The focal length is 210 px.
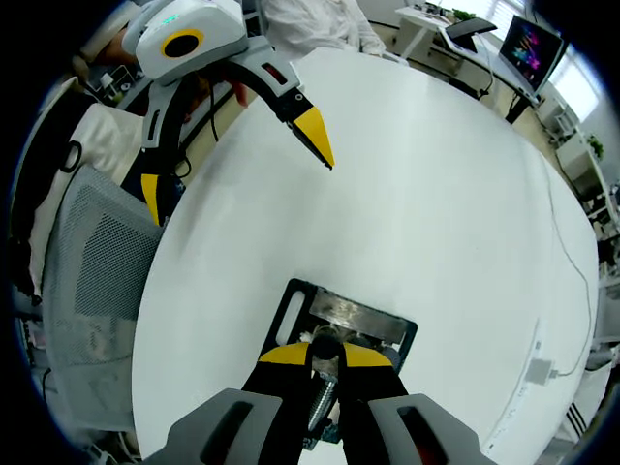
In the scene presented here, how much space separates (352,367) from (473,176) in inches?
11.74

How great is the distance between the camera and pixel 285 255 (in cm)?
20.2

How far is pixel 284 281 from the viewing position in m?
0.196

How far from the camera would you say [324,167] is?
0.738 feet

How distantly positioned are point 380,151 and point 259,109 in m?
0.193

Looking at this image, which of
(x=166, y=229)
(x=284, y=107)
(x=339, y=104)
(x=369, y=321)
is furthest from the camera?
(x=339, y=104)

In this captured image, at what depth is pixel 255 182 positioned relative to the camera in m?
0.221

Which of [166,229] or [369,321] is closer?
[369,321]

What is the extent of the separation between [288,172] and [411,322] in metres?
0.208

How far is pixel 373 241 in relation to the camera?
0.204 m

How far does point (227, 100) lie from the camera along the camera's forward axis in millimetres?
1212

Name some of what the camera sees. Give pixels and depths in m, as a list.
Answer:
- dark rubber stopper (327,344): 0.118 m

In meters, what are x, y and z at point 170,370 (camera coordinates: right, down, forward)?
(-0.189, 0.155, 0.169)

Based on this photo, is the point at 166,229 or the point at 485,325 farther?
the point at 166,229

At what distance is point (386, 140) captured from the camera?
0.236 m

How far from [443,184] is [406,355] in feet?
0.678

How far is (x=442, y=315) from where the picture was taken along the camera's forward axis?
0.610 feet

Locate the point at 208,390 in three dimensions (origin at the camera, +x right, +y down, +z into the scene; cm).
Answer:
(-12.9, 16.5, 16.6)
